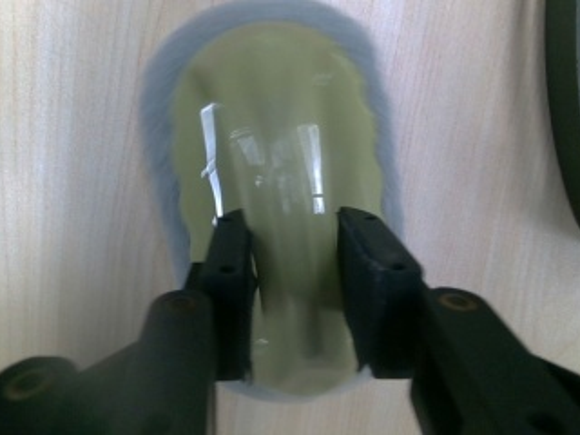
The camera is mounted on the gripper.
Find the distance between the surface at (270,77) and the camera. (in mm) Roughly is fine. Reply in plain English.
Answer:
The camera is 96 millimetres from the surface at (270,77).
Which one's nearer, the surface at (481,203) or the surface at (376,339)? Reply in plain English.
Answer:
Should be the surface at (376,339).
Can you tell how far the surface at (160,58) is from the camera in mm? Roughly is fine. Reply in plain English.
Answer:
The surface at (160,58) sits about 135 millimetres away.
Which is further into the scene, the surface at (314,173) or the surface at (104,193)? Reply in plain English.
Answer:
The surface at (104,193), by depth.
